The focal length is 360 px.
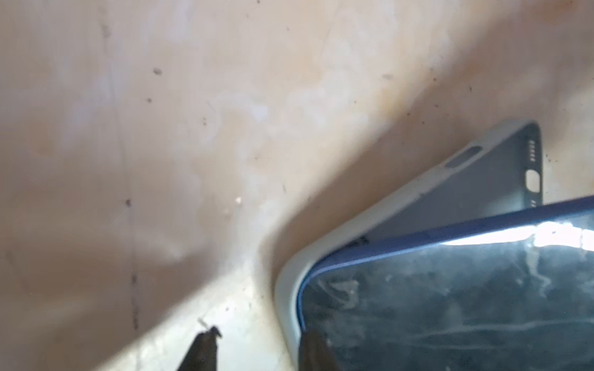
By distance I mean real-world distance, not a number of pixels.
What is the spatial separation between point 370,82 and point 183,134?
7.6 centimetres

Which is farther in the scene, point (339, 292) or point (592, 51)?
point (592, 51)

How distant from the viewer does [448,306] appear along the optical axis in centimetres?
13.0

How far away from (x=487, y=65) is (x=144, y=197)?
0.17 metres

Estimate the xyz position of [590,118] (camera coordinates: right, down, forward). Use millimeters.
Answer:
(201, -45, 269)

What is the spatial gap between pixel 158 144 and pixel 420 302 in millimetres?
96

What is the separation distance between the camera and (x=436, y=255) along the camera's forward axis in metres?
0.12

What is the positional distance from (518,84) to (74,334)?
0.750ft

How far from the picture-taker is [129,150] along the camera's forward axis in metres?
0.09

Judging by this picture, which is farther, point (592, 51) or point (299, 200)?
point (592, 51)

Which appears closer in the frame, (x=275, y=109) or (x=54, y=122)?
(x=54, y=122)

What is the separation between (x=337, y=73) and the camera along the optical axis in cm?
12.9

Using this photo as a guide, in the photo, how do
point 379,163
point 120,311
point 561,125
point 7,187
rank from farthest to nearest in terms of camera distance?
point 561,125 > point 379,163 > point 120,311 > point 7,187

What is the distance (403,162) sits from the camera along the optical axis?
0.519ft

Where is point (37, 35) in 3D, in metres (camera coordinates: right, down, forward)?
(-0.061, -0.033, 0.075)

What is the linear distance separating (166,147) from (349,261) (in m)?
0.07

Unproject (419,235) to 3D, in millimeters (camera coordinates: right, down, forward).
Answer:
(39, 14, 124)

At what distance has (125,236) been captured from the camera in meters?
0.10

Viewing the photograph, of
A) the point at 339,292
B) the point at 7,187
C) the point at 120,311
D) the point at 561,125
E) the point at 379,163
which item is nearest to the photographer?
the point at 7,187

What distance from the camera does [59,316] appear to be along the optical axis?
8.9cm

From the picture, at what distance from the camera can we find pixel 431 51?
15.8 centimetres

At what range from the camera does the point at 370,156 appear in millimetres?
146

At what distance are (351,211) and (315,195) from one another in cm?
1.9
